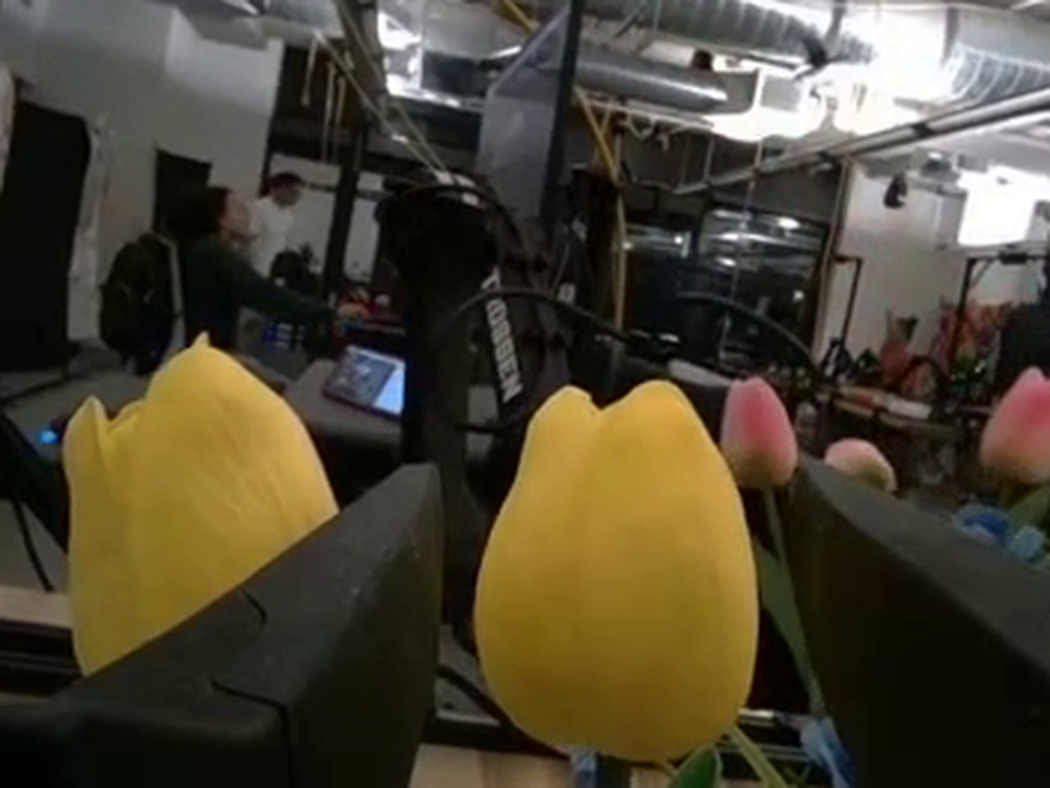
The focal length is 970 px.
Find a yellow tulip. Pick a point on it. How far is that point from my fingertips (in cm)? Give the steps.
Where the fingertips would meet: at (625, 504), depth ≈ 10.9 cm
Yellow tulip: at (620, 619), depth ≈ 11.3 cm
Ahead = object depth − fingertip depth = 11.3 − 10.9 = 0.4 cm
Right of the fingertips ≈ 0.0 cm
Down from the fingertips ≈ 1.4 cm
Distance = √(ahead² + right² + down²) = √(0.4² + 0.0² + 1.4²) = 1.5 cm
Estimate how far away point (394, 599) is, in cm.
7.9
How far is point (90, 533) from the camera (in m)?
0.106
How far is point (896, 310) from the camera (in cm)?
549.6
